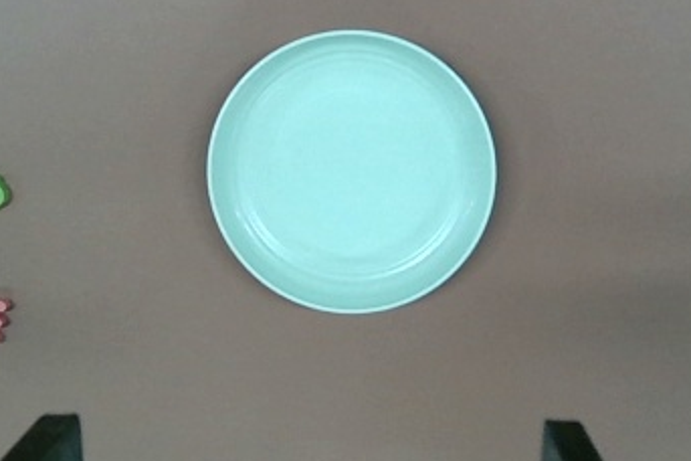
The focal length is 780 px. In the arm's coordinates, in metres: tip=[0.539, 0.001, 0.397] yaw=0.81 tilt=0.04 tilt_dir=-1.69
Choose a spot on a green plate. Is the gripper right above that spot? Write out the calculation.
Green plate: pixel (352, 170)
Where the gripper would land: (369, 157)
Gap right in the picture ≈ -0.012 m
Gap up in the picture ≈ -0.009 m
Picture right, in the arm's axes = (cos(yaw), sin(yaw)) = (cos(0.81), sin(0.81)) = (0.689, 0.724)
Picture up, in the arm's axes = (-sin(yaw), cos(yaw)) = (-0.724, 0.689)
Move = gap right * picture right + gap up * picture up = -0.012 * (0.689, 0.724) + (-0.009) * (-0.724, 0.689) = (-0.002, -0.015) m
Goal = tip + move = (0.539, 0.001) + (-0.002, -0.015) = (0.537, -0.014) m
Length of the move = sqrt((-0.002)^2 + (-0.015)^2) = 0.015 m
Lined up (within 0.02 m)? 0.015 < 0.02, so yes
